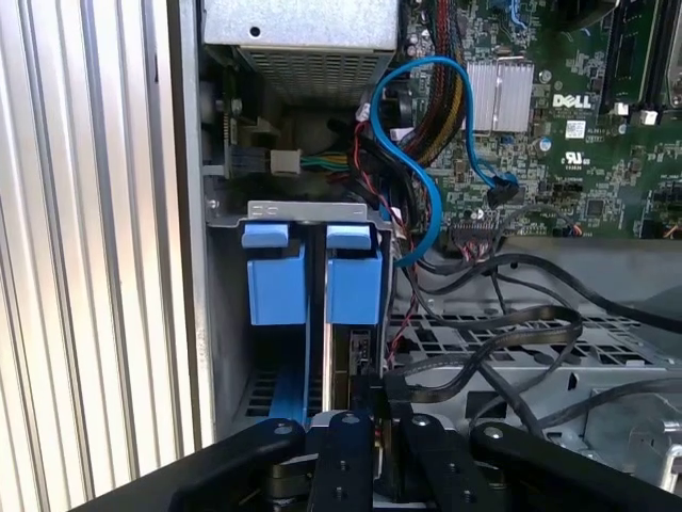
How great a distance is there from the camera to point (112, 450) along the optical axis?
13.85 inches

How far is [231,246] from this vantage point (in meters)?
0.17

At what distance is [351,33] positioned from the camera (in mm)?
134

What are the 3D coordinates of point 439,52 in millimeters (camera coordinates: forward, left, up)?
(205, -48, 102)

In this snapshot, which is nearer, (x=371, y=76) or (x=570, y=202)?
(x=371, y=76)

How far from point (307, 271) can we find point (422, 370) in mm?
103

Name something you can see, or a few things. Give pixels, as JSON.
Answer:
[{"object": "blue cable", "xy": [431, 188]}, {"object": "flat black disk wire", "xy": [533, 336]}]

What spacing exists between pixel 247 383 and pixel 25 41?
10.67 inches

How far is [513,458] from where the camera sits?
0.10 meters

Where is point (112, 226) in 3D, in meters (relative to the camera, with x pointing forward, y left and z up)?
(0.309, 0.170, 0.025)

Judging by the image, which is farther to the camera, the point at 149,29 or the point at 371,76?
the point at 149,29

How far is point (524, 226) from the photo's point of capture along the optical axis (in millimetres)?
297

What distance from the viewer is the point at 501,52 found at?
10.58 inches

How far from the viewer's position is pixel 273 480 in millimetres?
99

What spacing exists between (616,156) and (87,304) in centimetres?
40.0

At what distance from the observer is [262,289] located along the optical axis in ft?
0.53

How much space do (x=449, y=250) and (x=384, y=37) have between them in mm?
189

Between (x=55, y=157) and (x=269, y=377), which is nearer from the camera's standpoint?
(x=269, y=377)
